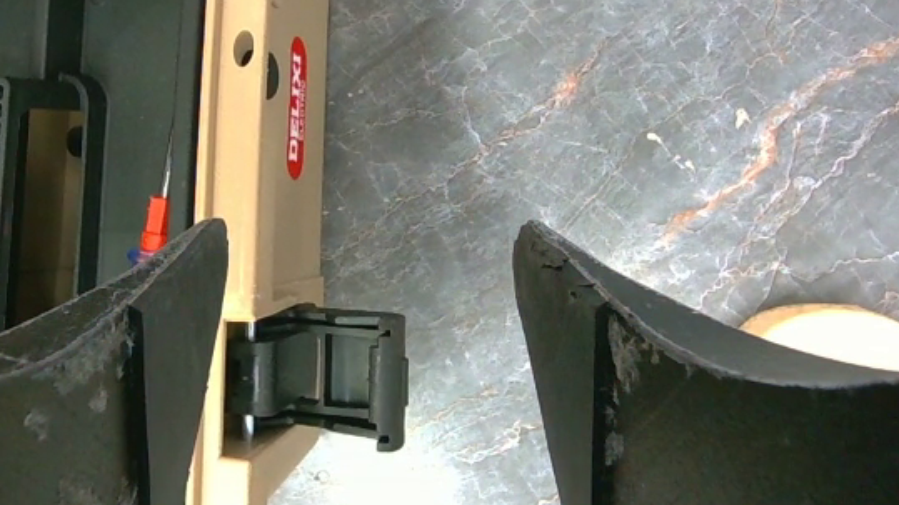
<question>how wide is the black latch at (326, 369), more than 3 inches? Write 1 for yes and 0 for no.</question>
<answer>0</answer>
<question>How long is the black latch at (326, 369) at its longest point? Use inches.</question>
<answer>2.7 inches</answer>
<question>Range to the black latch at (326, 369)? Use inches.</question>
<answer>11.0 inches</answer>
